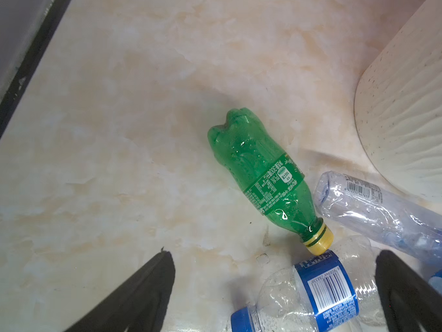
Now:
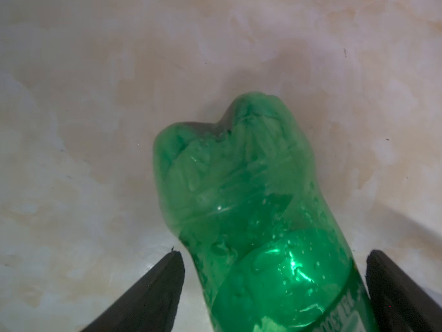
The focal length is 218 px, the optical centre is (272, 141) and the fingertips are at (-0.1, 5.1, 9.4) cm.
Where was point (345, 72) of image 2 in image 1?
[269, 97]
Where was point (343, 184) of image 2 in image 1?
[282, 143]
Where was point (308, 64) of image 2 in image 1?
[252, 98]
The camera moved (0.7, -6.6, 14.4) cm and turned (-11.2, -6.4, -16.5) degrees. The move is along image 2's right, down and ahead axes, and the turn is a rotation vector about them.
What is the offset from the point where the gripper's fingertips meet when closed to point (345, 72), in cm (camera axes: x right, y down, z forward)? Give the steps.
Same point in image 1: (269, 97)
Lens distortion: small, but non-square pixels can throw off triangulation
Depth by eye ≈ 13.3 cm
Right of the camera ≈ 4.4 cm
Down from the camera ≈ -3.9 cm
From the fingertips = (right, down, depth) − fingertips = (4.4, -3.9, 13.3) − (-0.1, 5.1, 9.4) = (4.5, -9.0, 3.9) cm
Between the fingers? no
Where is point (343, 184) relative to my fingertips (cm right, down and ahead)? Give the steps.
Same point in image 1: (282, 143)
Lens distortion: small
With the camera's turn undone = (282, 143) rotated by (11.2, 6.4, 16.5) degrees = (312, 107)
Disparity in y = 107 − 184 = -77 px
Pixels from centre = 107 − 141 = -34 px
Depth = (focal length × move down − pixels from centre × move ahead) / disparity = (218 × (-6.6) − (-34) × 14.4) / (-77) = (-1438.8 − (-489.6)) / (-77) = -949.2 / (-77) = 12.3 cm
Right of the camera = (x − centre x) × depth / focal length = (343 − 272) × 12.3 / 218 = 4.0 cm
Down from the camera = (y − centre y) × depth / focal length = (184 − 141) × 12.3 / 218 = 2.4 cm
From the fingertips = (right, down, depth) − fingertips = (4.0, 2.4, 12.3) − (-0.1, 5.1, 9.4) = (4.1, -2.7, 2.9) cm
Between the fingers? no
